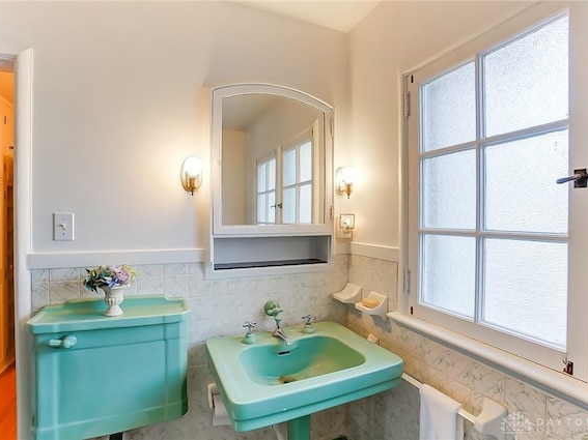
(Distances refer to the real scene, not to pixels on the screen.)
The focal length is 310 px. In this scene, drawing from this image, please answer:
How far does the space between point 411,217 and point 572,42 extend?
726 mm

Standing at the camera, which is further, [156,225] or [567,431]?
[156,225]

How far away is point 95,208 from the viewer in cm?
129

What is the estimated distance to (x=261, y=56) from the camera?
158 centimetres

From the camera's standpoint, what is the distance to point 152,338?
1219 millimetres

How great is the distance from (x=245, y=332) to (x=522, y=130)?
137 centimetres

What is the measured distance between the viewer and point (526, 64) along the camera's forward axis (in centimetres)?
97

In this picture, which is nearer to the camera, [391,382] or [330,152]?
[391,382]

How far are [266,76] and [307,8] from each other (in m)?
0.40

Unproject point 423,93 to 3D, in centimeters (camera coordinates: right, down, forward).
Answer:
(54, -53, 132)

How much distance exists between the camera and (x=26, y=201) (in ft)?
3.90

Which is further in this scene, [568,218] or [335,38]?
[335,38]

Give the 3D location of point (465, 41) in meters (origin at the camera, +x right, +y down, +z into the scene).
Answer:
(0.60, -0.63, 1.12)

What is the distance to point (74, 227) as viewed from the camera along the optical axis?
126cm

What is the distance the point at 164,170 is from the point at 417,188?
112cm

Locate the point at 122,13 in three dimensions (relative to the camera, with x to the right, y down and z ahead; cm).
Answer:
(-75, -90, 133)

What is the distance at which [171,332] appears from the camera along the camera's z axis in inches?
48.8

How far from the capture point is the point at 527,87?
3.16 feet

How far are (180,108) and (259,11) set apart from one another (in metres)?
0.66

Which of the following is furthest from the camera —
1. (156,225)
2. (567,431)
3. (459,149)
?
(156,225)

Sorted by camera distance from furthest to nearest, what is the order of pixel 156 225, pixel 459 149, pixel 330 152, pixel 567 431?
pixel 330 152, pixel 156 225, pixel 459 149, pixel 567 431

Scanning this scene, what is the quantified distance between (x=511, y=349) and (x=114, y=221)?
1.53 m

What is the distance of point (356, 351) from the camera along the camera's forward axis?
1376mm
